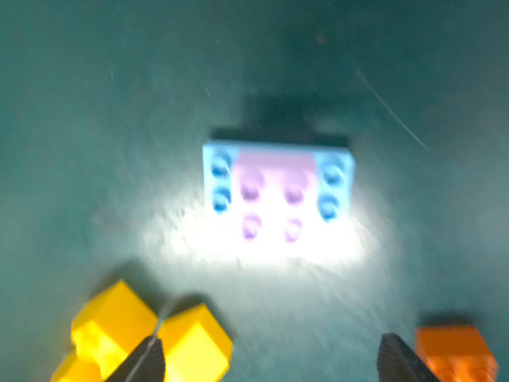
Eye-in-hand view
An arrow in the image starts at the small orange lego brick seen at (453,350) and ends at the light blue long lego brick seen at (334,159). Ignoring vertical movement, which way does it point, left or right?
Left.
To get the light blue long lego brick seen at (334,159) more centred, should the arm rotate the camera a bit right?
Yes.
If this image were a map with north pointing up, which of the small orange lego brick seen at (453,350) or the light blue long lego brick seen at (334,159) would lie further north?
The light blue long lego brick.
